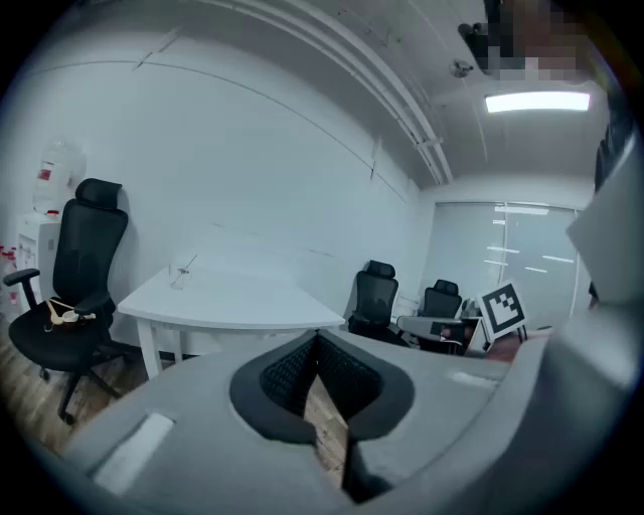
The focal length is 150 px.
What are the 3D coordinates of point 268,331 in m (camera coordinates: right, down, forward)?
(-0.200, 0.284, 0.518)

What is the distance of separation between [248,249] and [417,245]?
248.7cm

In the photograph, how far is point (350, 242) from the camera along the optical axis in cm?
152.5

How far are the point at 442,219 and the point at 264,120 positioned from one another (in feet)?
8.981

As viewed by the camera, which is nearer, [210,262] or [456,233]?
[210,262]

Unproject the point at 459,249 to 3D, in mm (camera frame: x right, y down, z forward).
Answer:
(2083, -90, 1832)

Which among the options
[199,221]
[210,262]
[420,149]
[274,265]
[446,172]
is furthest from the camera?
[446,172]

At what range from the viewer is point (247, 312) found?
0.537 meters

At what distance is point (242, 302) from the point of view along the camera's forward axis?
2.005 ft

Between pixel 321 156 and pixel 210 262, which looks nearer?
pixel 210 262

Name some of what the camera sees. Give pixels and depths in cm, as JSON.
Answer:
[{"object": "spoon", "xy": [186, 265], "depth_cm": 77.7}]

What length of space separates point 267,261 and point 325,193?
75.8 centimetres

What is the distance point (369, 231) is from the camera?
5.495 ft

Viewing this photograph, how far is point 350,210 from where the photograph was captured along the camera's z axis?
4.820 feet

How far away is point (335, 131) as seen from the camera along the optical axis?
4.067ft

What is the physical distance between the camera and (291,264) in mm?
1195

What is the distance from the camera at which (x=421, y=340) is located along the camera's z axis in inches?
8.16

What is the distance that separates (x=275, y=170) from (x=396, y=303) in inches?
98.67
